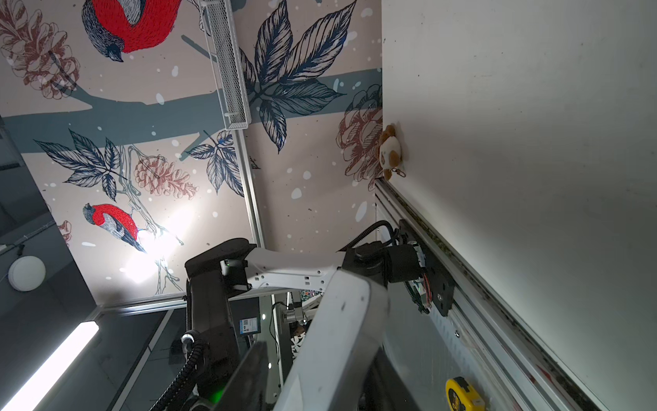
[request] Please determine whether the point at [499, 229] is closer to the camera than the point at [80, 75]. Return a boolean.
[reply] True
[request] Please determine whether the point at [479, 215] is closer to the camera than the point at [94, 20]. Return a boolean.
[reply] True
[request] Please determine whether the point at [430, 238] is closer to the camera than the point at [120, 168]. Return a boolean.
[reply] True
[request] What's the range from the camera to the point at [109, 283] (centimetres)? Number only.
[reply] 79.6
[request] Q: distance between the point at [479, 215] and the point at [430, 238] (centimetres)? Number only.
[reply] 14.1
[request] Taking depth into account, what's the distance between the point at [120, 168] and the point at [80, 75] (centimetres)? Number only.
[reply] 21.8
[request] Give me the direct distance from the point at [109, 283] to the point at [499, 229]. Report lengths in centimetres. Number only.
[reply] 103.7
